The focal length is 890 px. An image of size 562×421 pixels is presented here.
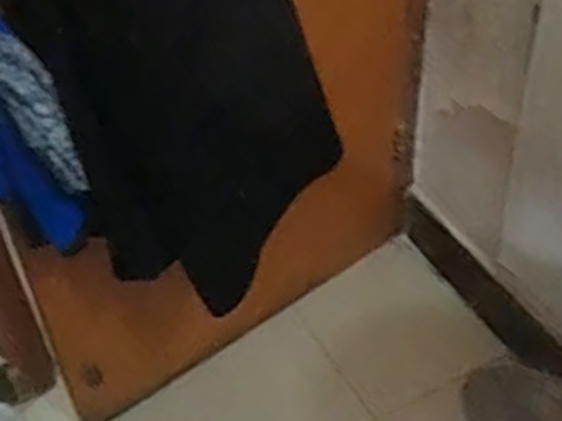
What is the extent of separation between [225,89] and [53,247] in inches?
13.34

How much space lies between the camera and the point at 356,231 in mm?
1847

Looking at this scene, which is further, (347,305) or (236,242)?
(347,305)

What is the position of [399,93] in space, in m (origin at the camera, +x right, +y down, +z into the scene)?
(0.217, -0.216, 1.669)

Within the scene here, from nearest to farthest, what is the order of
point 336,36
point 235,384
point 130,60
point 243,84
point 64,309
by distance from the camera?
1. point 130,60
2. point 243,84
3. point 64,309
4. point 336,36
5. point 235,384

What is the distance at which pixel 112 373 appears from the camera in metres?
1.551

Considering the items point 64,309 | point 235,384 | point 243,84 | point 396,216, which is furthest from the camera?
point 396,216

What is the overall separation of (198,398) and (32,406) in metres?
0.328

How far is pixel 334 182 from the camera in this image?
1.718 m

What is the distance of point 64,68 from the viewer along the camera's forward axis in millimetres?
1035

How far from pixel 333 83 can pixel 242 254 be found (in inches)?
15.29

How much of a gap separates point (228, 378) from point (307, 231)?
0.324 metres

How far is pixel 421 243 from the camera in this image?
6.562 ft

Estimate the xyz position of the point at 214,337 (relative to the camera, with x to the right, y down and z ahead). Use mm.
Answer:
(-128, 245, 1710)

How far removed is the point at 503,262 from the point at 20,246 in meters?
0.826

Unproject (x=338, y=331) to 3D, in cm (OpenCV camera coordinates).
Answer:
(11.2, 23.7, 175.4)

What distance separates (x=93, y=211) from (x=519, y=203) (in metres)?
0.730

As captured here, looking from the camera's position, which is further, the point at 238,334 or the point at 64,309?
the point at 238,334

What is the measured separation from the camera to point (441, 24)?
154.6 cm

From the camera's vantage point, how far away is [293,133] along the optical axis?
1.294 metres

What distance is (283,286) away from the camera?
1.790 metres

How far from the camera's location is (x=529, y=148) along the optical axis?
57.52 inches

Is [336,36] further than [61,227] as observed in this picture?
Yes
